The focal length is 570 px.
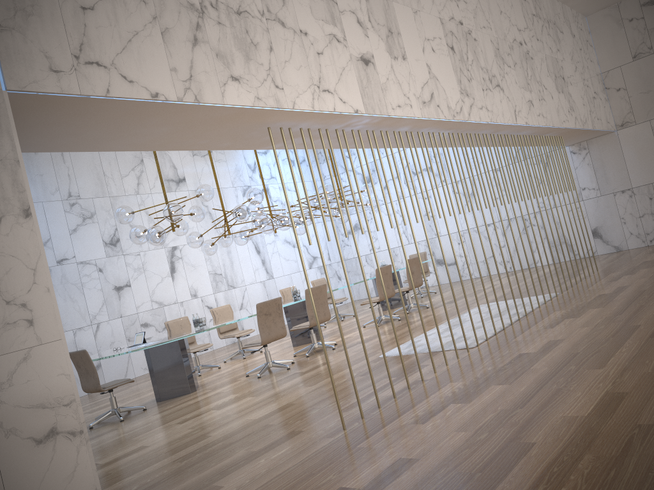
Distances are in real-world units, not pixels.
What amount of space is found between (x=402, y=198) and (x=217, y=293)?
5639 millimetres

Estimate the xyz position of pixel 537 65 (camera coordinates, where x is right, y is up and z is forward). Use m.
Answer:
(3.31, 2.83, 8.90)

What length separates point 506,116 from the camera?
749cm

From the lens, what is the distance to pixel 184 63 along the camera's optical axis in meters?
3.63

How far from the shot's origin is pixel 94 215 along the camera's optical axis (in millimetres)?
11488

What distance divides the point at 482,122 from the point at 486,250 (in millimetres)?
7602

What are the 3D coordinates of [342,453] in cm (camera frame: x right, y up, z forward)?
(11, -143, 389)

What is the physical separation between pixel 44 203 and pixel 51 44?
8739 mm

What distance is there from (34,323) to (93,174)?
9.82 metres

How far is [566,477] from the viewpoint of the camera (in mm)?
2744

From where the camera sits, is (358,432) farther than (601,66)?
No

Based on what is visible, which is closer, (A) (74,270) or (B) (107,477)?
(B) (107,477)

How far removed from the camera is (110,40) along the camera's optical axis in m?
3.26

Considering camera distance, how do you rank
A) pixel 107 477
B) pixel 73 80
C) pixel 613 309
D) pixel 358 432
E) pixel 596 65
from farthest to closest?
pixel 596 65, pixel 613 309, pixel 107 477, pixel 358 432, pixel 73 80

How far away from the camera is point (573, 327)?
19.5ft

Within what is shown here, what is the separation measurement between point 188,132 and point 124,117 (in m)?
0.72

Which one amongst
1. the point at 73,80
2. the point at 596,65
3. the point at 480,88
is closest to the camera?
the point at 73,80

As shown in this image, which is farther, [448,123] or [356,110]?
[448,123]

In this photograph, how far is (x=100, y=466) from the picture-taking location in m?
5.16

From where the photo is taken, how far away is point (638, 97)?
11.5 m

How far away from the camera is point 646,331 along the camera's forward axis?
506 centimetres

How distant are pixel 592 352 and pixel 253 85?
3.55 metres

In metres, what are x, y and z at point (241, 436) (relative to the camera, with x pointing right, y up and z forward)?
(-0.76, -1.69, 4.99)
